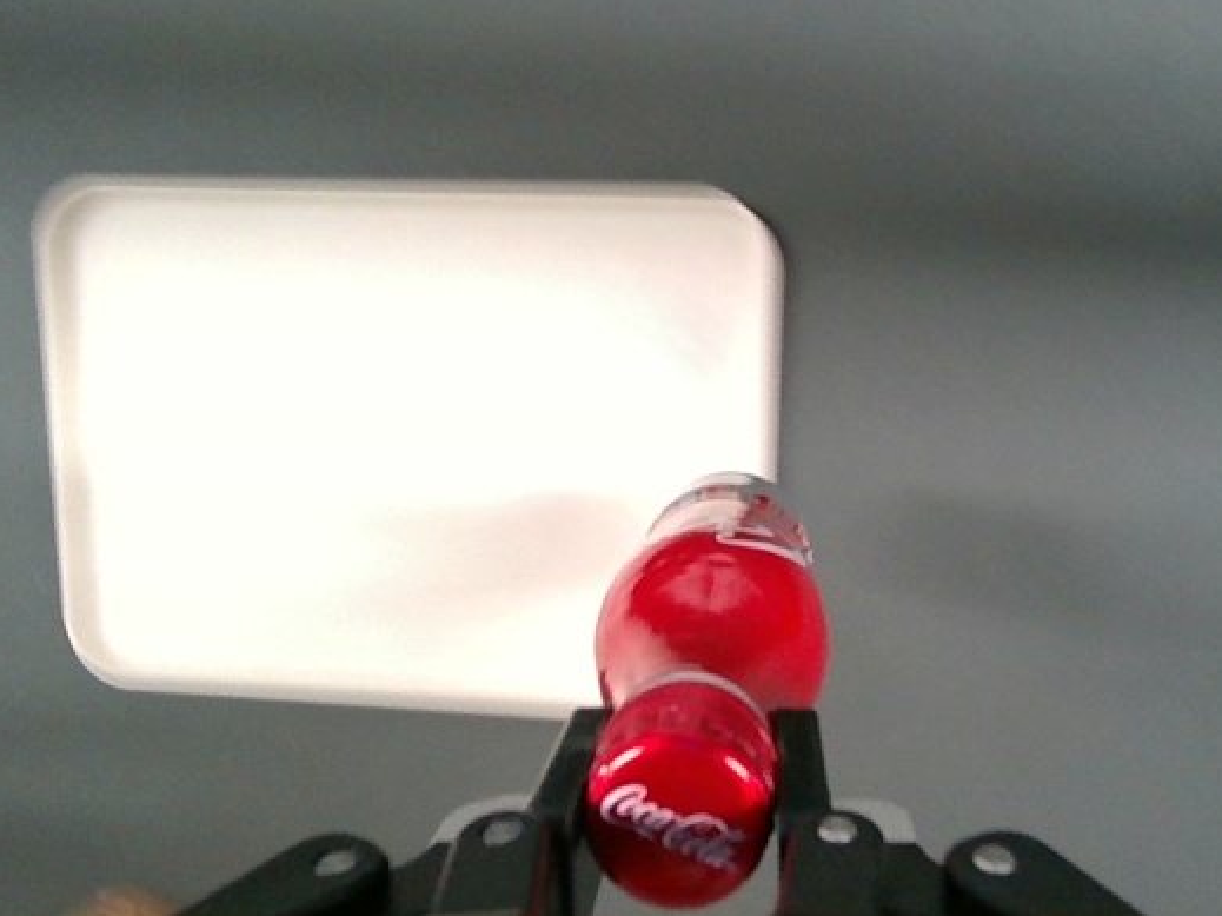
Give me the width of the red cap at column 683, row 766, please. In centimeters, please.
Approximately 2.5cm.

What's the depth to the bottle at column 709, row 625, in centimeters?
Around 16.4cm.

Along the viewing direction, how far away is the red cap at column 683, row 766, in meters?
It's roughly 0.120m from the lens.

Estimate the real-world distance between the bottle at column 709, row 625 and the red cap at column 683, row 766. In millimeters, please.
~46mm

